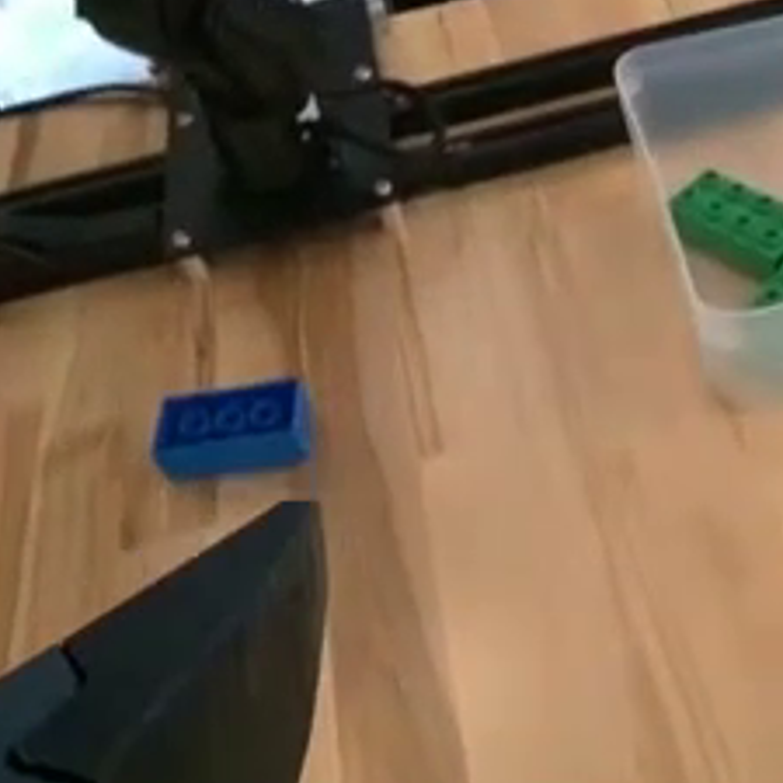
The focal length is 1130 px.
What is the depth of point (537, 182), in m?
0.596
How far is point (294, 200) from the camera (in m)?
0.588
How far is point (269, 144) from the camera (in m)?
0.573
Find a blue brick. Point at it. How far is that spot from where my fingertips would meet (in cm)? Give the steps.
Where the fingertips would meet: pixel (607, 543), depth ≈ 10.9 cm
Blue brick: pixel (227, 426), depth ≈ 49.3 cm
Ahead = object depth - fingertip depth = 49.3 - 10.9 = 38.4 cm
Right of the fingertips ≈ -12.8 cm
Down from the fingertips ≈ 1.4 cm
Total distance = sqrt(ahead^2 + right^2 + down^2) = sqrt(38.4^2 + (-12.8)^2 + 1.4^2) = 40.5 cm
